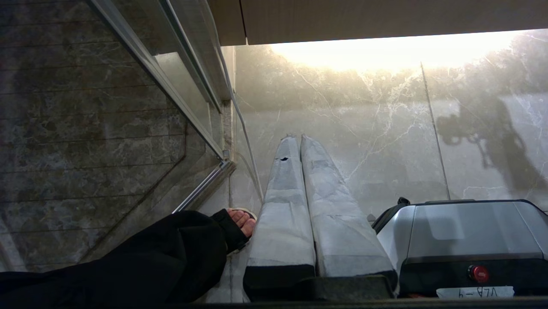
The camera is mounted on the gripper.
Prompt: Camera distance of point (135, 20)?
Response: About 27.3 centimeters.

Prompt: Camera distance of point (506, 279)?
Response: About 41.0 centimeters.

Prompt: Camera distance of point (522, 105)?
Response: About 73.2 centimeters.

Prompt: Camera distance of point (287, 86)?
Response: About 75.8 centimeters.

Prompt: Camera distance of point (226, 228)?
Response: About 58.3 centimeters.

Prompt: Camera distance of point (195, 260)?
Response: About 49.9 centimeters.

